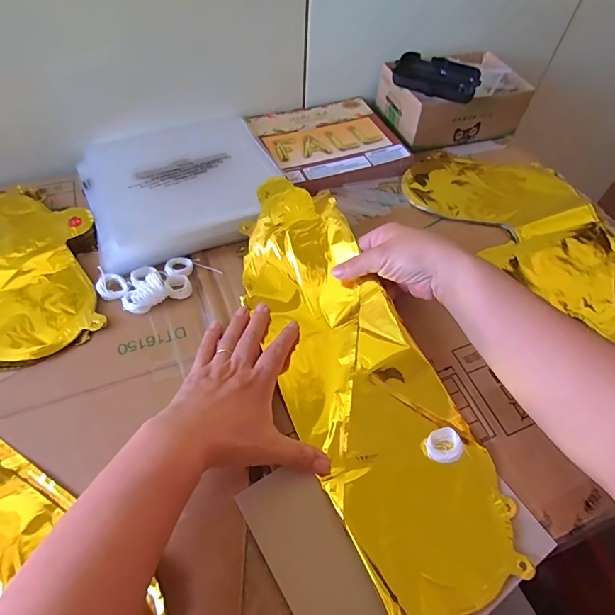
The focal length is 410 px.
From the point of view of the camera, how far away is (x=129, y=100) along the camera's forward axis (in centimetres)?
67.5

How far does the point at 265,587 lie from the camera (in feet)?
0.96

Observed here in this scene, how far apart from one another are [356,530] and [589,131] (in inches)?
57.01

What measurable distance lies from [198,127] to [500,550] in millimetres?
587

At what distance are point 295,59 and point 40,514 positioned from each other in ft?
2.22

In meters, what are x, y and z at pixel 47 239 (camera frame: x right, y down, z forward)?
(-0.285, -0.074, 0.445)

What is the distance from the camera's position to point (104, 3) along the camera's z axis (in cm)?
60.7

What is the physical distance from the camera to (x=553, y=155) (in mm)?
1389

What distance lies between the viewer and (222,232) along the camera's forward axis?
0.47 meters

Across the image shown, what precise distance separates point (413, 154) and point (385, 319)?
290 mm

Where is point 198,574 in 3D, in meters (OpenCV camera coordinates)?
(-0.078, 0.190, 0.290)

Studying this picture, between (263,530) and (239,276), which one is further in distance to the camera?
(239,276)

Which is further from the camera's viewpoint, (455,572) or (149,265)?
(149,265)

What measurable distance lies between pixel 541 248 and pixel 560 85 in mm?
1075

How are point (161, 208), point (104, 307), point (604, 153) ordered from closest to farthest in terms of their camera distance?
point (104, 307) → point (161, 208) → point (604, 153)

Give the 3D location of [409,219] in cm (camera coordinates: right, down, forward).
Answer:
(12.9, -11.1, 51.6)

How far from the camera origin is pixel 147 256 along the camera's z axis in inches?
17.45

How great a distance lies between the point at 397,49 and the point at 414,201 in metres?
0.28

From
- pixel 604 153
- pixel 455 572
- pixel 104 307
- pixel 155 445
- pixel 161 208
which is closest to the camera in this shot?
pixel 155 445

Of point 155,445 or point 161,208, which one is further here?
point 161,208

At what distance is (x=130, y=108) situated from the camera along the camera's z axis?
679 millimetres

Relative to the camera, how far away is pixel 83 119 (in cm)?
65.9

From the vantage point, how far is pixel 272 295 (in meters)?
0.43
